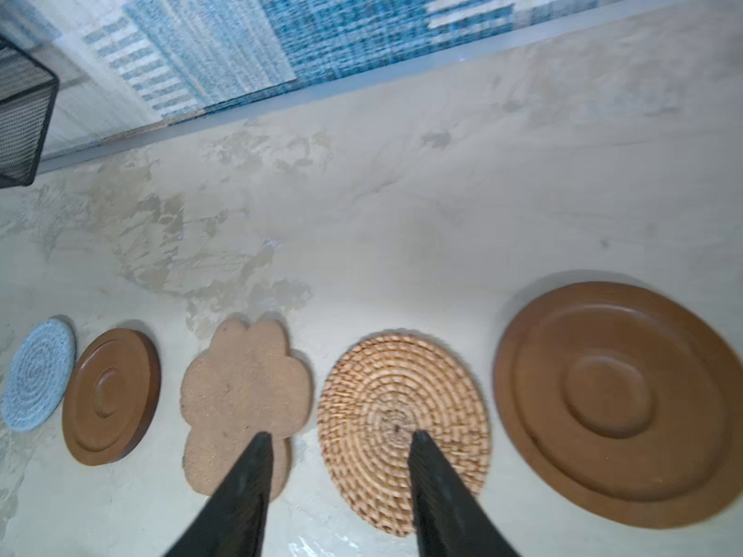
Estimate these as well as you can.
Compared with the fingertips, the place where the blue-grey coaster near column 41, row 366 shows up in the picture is higher.
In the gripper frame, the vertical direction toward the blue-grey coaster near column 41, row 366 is down.
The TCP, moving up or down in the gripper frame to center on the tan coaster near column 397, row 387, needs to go 6.4 cm down.
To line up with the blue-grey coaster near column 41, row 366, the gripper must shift left.
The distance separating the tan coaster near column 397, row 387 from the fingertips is 11.5 cm.
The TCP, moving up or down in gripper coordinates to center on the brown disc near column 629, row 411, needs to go 4.2 cm down.
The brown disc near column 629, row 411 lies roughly 16.1 cm from the fingertips.
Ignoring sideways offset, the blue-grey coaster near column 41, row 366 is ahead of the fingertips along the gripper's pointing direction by 19.8 cm.
